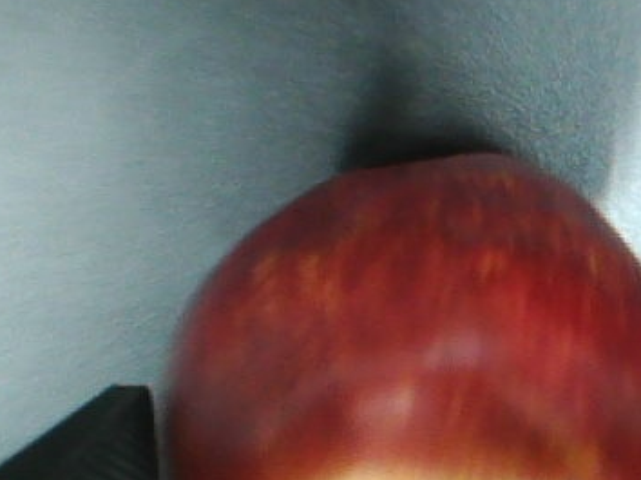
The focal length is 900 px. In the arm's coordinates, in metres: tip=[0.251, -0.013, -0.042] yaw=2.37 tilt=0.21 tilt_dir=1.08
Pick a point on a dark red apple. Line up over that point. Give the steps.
Dark red apple: at (444, 421)
Going straight down, the gripper lands at: (441, 454)
Offset right in the picture ≈ -0.001 m
Offset up in the picture ≈ 0.021 m
Picture right, in the arm's axes = (cos(yaw), sin(yaw)) = (cos(2.37), sin(2.37)) = (-0.717, 0.697)
Picture up, in the arm's axes = (-sin(yaw), cos(yaw)) = (-0.697, -0.717)
Move = offset right × picture right + offset up × picture up = -0.001 × (-0.717, 0.697) + 0.021 × (-0.697, -0.717) = (-0.014, -0.016) m
Goal = tip + move = (0.251, -0.013) + (-0.014, -0.016) = (0.237, -0.029) m
Distance to move = √((-0.014)² + (-0.016)²) = 0.021 m
Lined up to begin with (within 0.02 m)? 0.021 ≥ 0.02, so no
